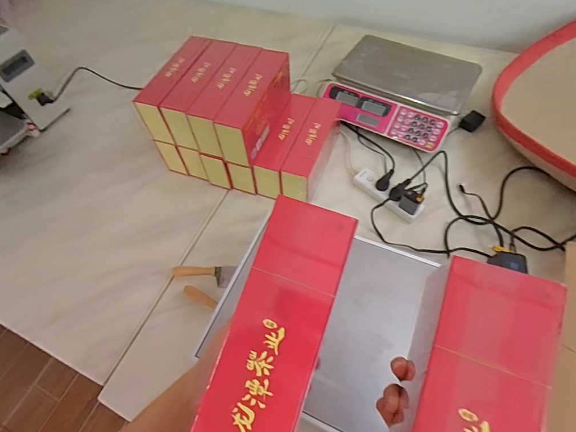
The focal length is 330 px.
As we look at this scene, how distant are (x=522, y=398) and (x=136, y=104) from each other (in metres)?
0.79

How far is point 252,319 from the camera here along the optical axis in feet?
0.78

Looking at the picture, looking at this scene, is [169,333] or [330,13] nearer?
[169,333]

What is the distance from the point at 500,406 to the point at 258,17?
1452 mm

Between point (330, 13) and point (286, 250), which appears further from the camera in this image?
point (330, 13)

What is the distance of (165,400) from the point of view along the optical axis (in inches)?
13.42

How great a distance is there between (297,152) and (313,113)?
5.26 inches

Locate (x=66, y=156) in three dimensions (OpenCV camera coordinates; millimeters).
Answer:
(-783, -212, 1110)

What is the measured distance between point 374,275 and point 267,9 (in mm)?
1205

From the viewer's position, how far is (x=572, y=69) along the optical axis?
1.04 meters

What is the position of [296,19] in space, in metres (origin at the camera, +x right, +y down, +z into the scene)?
(0.031, -0.792, 1.313)

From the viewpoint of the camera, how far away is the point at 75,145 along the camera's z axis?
1.12 metres

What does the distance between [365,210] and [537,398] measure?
2.029ft

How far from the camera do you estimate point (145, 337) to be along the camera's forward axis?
0.68 meters

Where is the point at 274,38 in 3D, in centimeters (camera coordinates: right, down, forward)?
(-5.7, -73.4, 134.5)

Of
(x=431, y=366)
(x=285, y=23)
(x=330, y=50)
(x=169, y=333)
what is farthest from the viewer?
(x=285, y=23)

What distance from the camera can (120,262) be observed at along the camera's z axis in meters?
0.83

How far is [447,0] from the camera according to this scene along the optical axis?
1412 mm

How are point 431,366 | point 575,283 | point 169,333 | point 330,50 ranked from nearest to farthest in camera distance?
point 431,366
point 575,283
point 169,333
point 330,50

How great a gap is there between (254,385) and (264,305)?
0.05 meters

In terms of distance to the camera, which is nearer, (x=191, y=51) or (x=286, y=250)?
(x=286, y=250)

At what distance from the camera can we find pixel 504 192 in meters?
0.81

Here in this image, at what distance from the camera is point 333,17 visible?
4.409 feet
